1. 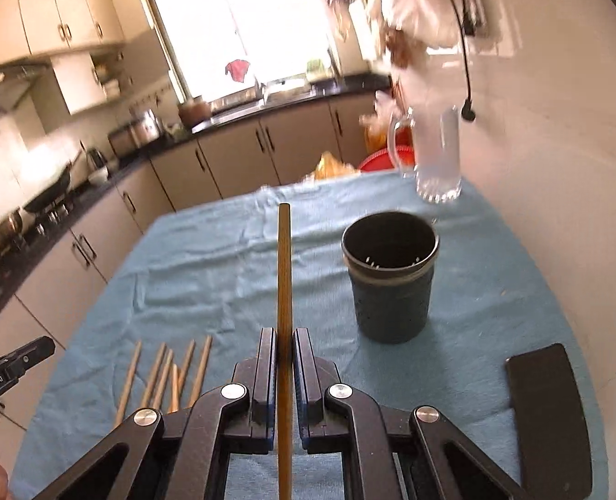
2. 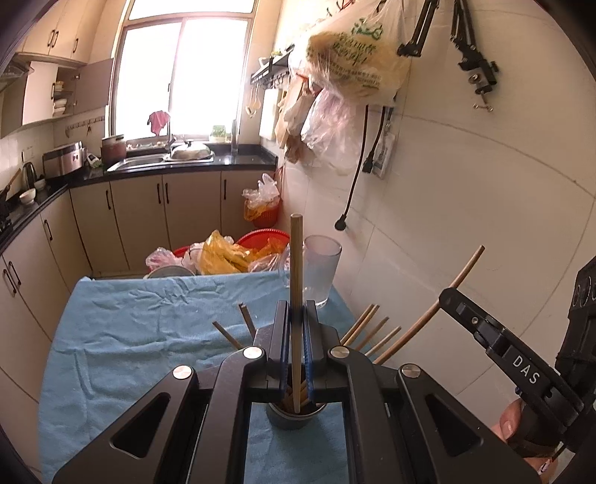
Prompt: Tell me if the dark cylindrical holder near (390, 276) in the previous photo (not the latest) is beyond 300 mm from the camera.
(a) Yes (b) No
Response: (b) No

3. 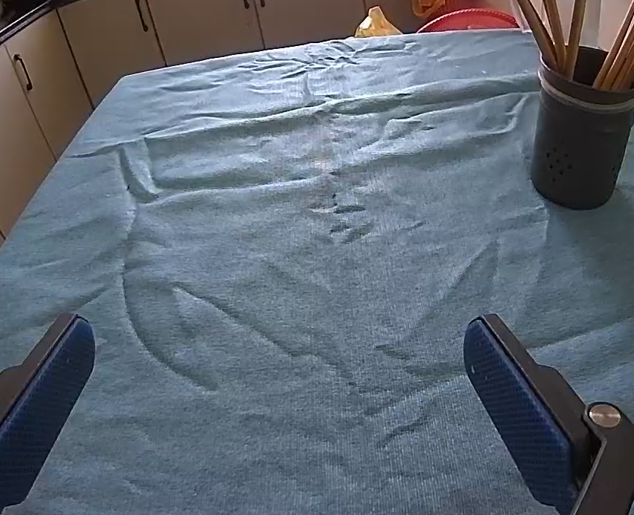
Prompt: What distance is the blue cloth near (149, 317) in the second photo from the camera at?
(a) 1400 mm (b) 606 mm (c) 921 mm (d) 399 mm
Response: (d) 399 mm

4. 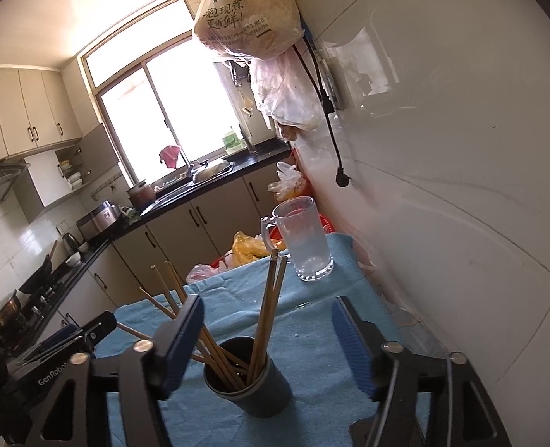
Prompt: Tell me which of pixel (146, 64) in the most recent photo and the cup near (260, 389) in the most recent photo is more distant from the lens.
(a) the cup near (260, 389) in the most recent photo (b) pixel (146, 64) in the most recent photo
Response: (b) pixel (146, 64) in the most recent photo

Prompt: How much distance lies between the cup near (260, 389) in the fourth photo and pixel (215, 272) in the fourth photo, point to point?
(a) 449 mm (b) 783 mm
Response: (b) 783 mm

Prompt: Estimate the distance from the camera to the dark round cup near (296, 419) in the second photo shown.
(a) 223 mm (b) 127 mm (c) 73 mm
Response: (a) 223 mm

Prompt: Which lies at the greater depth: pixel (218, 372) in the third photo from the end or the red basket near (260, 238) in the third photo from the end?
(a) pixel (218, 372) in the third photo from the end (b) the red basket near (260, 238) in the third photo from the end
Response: (b) the red basket near (260, 238) in the third photo from the end

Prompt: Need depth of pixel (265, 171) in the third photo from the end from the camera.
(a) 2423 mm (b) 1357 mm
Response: (b) 1357 mm

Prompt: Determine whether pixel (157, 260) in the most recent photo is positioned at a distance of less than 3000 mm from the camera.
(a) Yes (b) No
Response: (a) Yes

